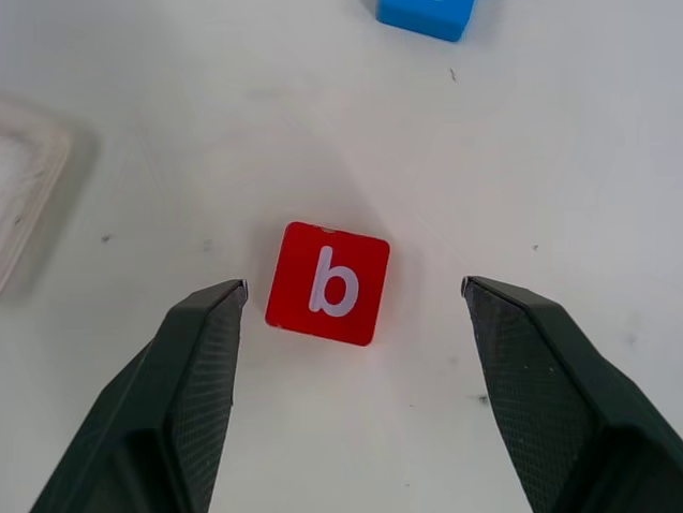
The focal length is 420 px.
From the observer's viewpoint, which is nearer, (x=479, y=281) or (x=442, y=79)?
(x=479, y=281)

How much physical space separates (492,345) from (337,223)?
6.6cm

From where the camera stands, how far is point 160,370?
6.4 cm

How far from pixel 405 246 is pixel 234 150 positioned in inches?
2.58

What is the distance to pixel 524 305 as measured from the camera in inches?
3.08

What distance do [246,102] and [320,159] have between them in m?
0.03

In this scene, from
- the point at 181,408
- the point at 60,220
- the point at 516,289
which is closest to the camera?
the point at 181,408

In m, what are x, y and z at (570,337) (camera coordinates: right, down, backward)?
(0.038, 0.013, -0.069)

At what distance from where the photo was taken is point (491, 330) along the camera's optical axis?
3.55 inches

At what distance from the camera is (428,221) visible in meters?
0.14

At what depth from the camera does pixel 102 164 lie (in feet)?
0.45

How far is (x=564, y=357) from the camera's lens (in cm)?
6.6

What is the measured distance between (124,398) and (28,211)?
0.10 metres

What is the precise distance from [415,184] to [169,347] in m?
0.10

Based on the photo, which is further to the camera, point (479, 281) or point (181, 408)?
point (479, 281)

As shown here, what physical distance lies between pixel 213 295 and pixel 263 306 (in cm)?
4.7

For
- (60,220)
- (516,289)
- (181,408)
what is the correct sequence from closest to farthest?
(181,408), (516,289), (60,220)

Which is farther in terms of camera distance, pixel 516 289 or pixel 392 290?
pixel 392 290

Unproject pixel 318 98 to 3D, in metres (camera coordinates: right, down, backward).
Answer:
(-0.008, -0.054, -0.145)

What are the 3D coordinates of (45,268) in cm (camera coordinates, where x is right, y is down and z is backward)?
(-9.4, 0.4, -13.1)

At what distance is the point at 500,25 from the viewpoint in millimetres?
149

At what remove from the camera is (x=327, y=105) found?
145mm

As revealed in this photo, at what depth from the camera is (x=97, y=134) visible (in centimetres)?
13.8
